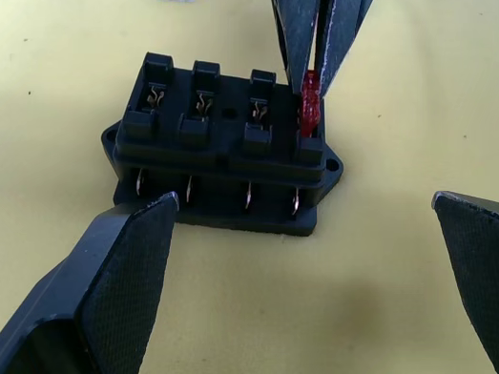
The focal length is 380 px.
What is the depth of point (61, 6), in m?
0.180
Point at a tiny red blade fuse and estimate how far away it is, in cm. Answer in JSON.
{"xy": [310, 108], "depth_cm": 11.0}
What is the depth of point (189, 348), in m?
0.107
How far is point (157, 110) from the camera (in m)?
0.120
